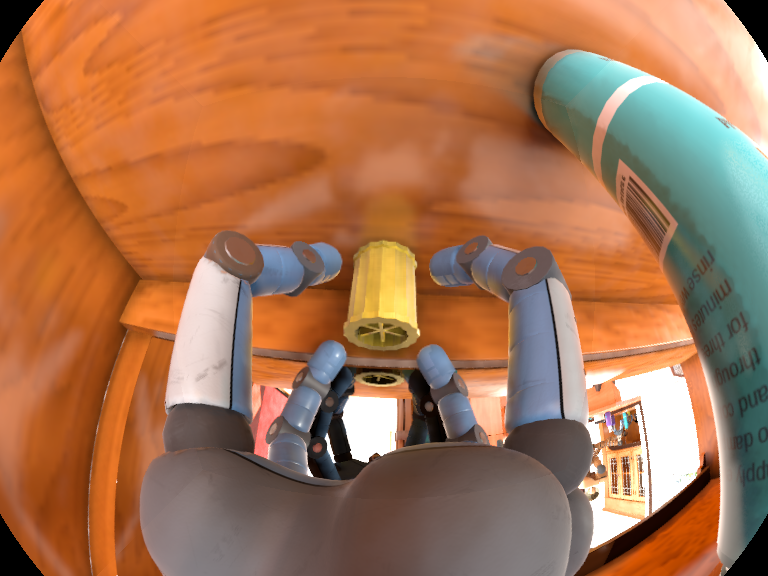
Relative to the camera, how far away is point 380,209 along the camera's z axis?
166 millimetres

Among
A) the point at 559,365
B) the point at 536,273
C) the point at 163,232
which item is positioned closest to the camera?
the point at 559,365

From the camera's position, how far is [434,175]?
143mm

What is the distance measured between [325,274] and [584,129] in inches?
5.22

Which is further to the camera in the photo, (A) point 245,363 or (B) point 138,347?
(B) point 138,347

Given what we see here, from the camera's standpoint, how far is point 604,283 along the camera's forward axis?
8.35 inches

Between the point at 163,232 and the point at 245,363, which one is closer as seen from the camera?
the point at 245,363

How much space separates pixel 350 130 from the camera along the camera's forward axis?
123mm

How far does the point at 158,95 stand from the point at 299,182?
0.371 feet

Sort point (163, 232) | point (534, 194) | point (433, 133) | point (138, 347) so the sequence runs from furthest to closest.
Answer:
point (138, 347)
point (163, 232)
point (534, 194)
point (433, 133)

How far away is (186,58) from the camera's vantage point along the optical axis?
7.6 cm

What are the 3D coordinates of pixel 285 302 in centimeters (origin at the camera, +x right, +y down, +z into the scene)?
(-8.8, 1.3, 22.8)

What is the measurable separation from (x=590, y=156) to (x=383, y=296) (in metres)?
0.13

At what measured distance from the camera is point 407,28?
78 mm

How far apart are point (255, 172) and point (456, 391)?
18.9cm

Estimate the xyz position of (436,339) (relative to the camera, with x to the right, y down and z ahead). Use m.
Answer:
(0.042, 0.042, 0.212)

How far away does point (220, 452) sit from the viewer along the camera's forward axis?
0.123ft

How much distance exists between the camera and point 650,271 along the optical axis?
7.46 inches

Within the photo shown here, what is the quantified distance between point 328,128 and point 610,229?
21.6 centimetres

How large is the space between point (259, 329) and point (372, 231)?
0.416 ft

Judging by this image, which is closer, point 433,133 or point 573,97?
point 573,97

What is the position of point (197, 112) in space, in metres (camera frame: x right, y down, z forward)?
(-0.107, -0.100, 0.104)

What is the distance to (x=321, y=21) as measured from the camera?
75mm
